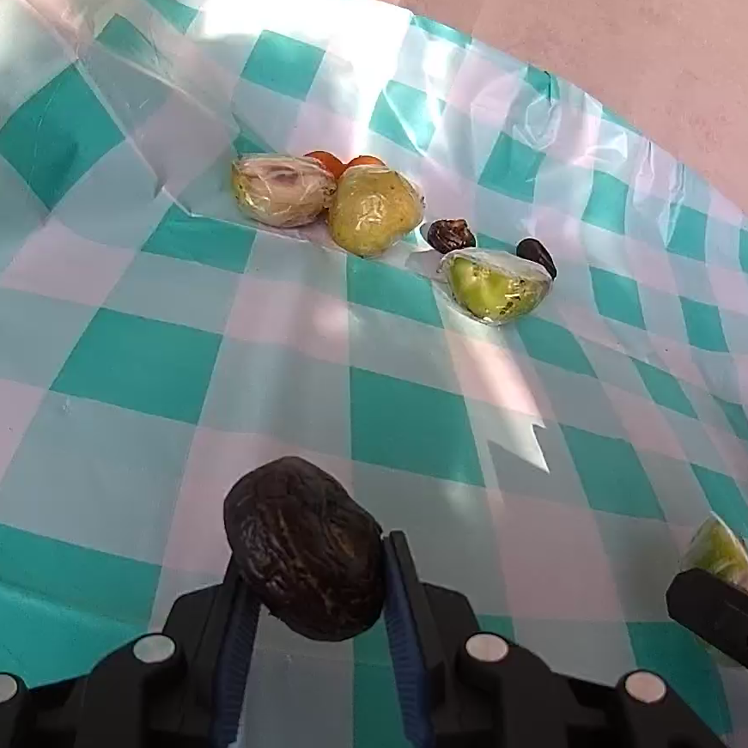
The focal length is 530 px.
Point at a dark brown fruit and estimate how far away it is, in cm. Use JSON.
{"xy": [305, 546], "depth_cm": 9.6}
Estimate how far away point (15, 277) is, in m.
0.206
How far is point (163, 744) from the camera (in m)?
0.064
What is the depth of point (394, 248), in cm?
34.5
